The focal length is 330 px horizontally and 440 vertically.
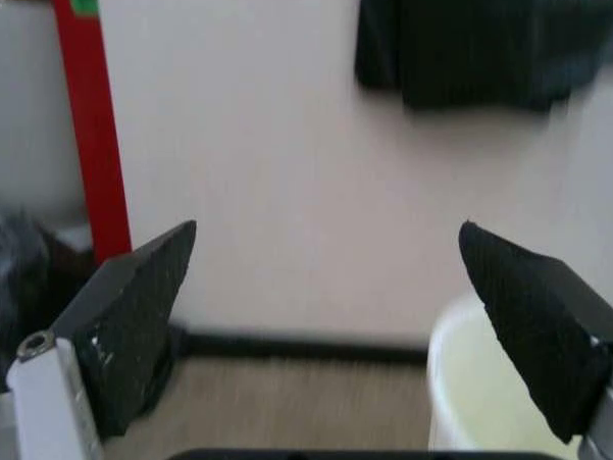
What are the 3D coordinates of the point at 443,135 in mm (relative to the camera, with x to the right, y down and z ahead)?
(220, -114, 537)

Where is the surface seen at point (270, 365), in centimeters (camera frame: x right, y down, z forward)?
(-7.0, 20.1, 65.1)

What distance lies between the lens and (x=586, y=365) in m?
0.074

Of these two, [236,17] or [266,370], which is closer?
[236,17]

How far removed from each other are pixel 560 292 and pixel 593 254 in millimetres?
644

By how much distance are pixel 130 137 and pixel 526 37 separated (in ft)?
1.956

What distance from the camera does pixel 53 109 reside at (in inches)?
28.75

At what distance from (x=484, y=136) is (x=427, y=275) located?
201 mm

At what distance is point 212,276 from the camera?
0.618 metres

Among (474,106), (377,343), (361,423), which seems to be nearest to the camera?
(474,106)

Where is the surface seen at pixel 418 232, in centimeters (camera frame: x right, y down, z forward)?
(19.6, 0.3, 58.3)

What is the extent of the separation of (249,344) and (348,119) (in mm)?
370

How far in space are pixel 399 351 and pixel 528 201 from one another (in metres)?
0.302

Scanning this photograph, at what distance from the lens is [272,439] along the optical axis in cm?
53.6

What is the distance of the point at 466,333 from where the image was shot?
348mm

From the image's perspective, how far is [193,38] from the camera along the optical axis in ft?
1.637

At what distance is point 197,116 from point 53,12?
1.418 feet

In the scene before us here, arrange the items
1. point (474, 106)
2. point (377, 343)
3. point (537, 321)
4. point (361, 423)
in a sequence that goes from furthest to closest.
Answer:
point (377, 343), point (361, 423), point (474, 106), point (537, 321)

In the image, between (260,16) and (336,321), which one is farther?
(336,321)

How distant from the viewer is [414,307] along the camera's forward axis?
62.8 cm

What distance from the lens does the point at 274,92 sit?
521 millimetres

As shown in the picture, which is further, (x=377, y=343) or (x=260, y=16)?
(x=377, y=343)

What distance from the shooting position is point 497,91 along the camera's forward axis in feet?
1.519
